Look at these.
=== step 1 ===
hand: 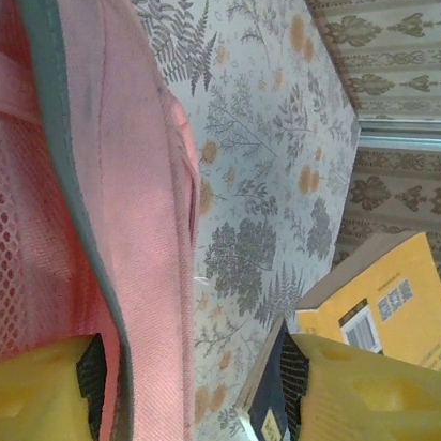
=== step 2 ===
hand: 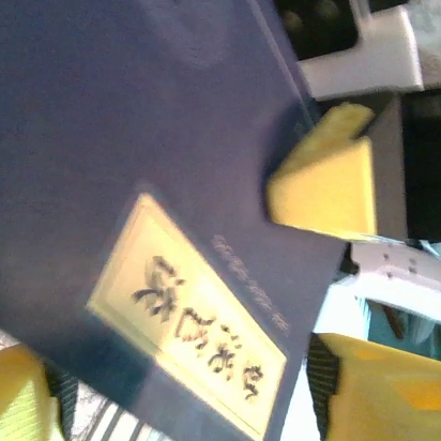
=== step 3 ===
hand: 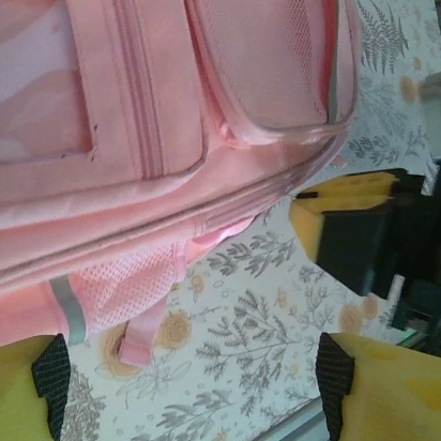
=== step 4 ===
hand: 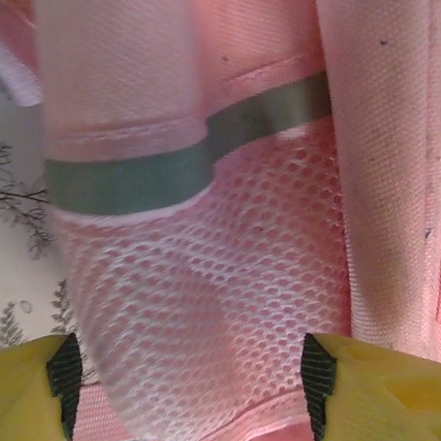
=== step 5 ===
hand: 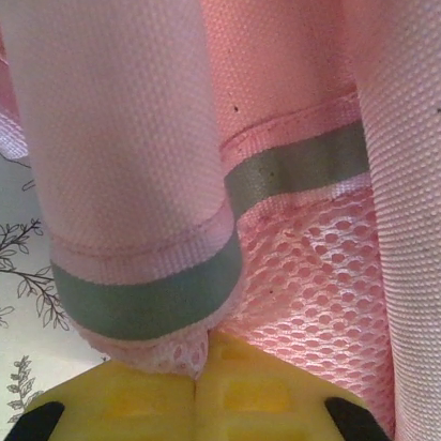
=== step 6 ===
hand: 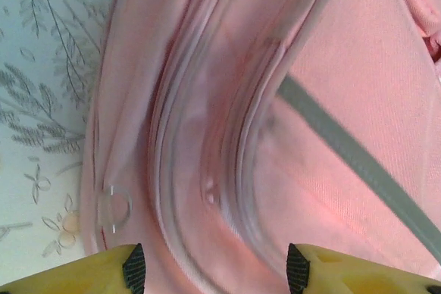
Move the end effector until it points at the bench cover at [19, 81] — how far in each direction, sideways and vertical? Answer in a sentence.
Translate 10.9 centimeters left and 3.5 centimeters up.
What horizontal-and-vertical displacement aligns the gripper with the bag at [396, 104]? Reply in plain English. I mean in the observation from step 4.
Needs 4.3 centimeters right and 5.2 centimeters up to point at the bag at [396, 104].
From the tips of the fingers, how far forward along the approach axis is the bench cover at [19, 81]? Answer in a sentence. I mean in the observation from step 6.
The bench cover at [19, 81] is 9.3 centimeters ahead.
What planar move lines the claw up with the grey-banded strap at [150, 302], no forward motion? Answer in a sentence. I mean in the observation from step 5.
The offset is 0.7 centimeters left and 2.9 centimeters up.
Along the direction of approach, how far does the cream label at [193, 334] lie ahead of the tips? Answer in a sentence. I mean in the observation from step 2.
It's 1.5 centimeters.
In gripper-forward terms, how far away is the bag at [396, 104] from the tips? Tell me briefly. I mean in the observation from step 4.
Approx. 1.8 centimeters.
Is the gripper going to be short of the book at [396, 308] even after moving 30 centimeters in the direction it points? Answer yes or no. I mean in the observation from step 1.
No.
